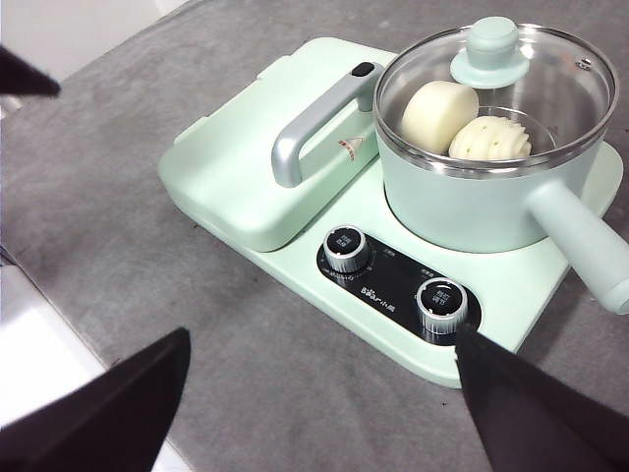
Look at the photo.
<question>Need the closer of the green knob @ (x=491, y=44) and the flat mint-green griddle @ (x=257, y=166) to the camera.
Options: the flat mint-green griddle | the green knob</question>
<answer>the green knob</answer>
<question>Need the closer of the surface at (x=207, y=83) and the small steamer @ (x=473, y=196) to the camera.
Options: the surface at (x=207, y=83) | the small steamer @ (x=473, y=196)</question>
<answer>the small steamer @ (x=473, y=196)</answer>
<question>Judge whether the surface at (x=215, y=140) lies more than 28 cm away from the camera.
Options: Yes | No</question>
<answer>Yes</answer>
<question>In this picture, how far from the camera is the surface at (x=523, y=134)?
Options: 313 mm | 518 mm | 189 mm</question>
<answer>313 mm</answer>
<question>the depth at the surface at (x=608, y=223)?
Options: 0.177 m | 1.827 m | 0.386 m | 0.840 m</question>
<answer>0.386 m</answer>
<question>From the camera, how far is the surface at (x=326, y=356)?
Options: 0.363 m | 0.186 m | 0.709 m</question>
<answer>0.363 m</answer>
